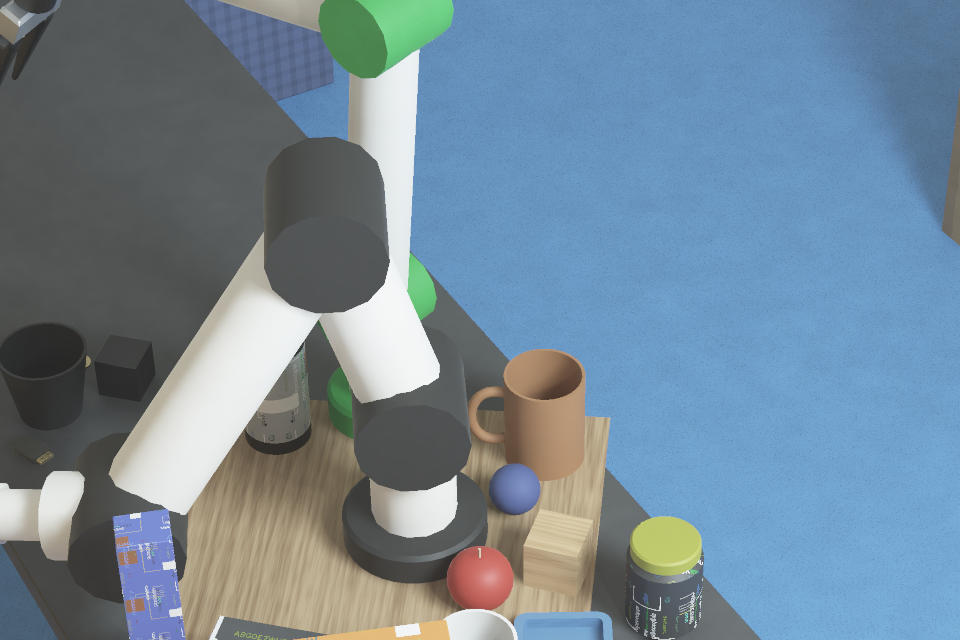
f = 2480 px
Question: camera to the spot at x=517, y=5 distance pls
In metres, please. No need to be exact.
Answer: roughly 4.4 m

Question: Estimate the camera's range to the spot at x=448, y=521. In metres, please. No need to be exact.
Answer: roughly 2.3 m

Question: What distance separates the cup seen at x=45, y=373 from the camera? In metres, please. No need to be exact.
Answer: roughly 2.5 m

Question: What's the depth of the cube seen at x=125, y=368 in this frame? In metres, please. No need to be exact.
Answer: roughly 2.4 m

